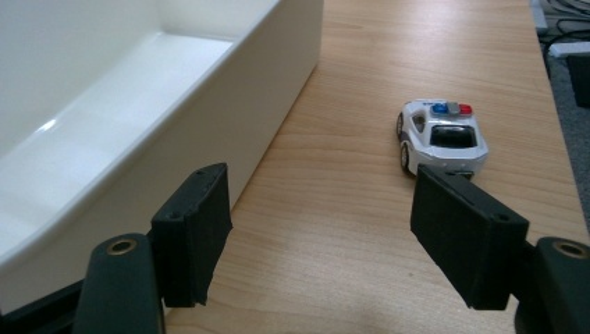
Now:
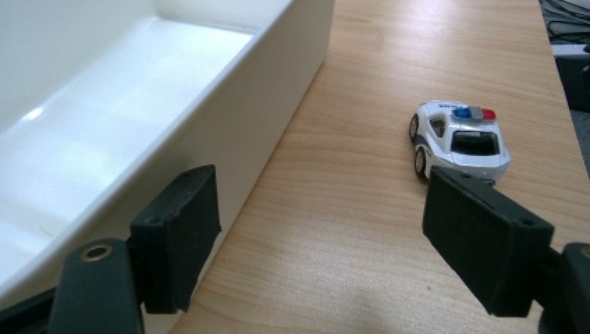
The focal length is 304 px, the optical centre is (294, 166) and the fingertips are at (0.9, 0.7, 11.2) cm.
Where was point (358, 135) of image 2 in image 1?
[347, 134]
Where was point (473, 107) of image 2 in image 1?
[451, 103]
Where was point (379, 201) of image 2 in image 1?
[365, 194]
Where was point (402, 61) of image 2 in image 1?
[393, 64]
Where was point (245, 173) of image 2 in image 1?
[236, 170]
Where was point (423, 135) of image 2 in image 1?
[406, 132]
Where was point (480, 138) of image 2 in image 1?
[459, 132]
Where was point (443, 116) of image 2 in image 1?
[423, 112]
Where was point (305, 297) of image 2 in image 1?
[293, 284]
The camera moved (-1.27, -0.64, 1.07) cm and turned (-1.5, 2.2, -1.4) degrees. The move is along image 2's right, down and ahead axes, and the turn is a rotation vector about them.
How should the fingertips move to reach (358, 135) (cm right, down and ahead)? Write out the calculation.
In image 1: (347, 134)
Lens distortion: small
With the camera's turn undone = (347, 134) rotated by (1.5, -2.2, 1.4) degrees = (336, 127)
Disparity in x = 336 - 358 = -22 px
Pixels from centre = 336 - 294 = 42 px
Depth = (focal length × move right - pixels from centre × move ahead) / disparity = (304 × (-1.27) - 42 × 1.07) / (-22) = (-386.08 - 44.94) / (-22) = -431.02 / (-22) = 19.6 cm
Right of the camera = (x - centre x) × depth / focal length = (358 - 294) × 19.6 / 304 = 4.1 cm
Down from the camera = (y - centre y) × depth / focal length = (135 - 166) × 19.6 / 304 = -2.0 cm
Offset = (right, down, depth) - fingertips = (4.1, -2.0, 19.6) - (0.9, 0.7, 11.2) = (3.2, -2.7, 8.4) cm
Between the fingers? no
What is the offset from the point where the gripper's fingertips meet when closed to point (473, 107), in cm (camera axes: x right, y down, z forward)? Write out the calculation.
In image 1: (451, 103)
Lens distortion: small
With the camera's turn undone = (451, 103) rotated by (1.5, -2.2, 1.4) degrees = (439, 100)
Disparity in x = 439 - 473 = -34 px
Pixels from centre = 439 - 294 = 145 px
Depth = (focal length × move right - pixels from centre × move ahead) / disparity = (304 × (-1.27) - 145 × 1.07) / (-34) = (-386.08 - 155.15) / (-34) = -541.23 / (-34) = 15.9 cm
Right of the camera = (x - centre x) × depth / focal length = (473 - 294) × 15.9 / 304 = 9.4 cm
Down from the camera = (y - centre y) × depth / focal length = (107 - 166) × 15.9 / 304 = -3.1 cm
Offset = (right, down, depth) - fingertips = (9.4, -3.1, 15.9) - (0.9, 0.7, 11.2) = (8.5, -3.8, 4.7) cm
Between the fingers? no
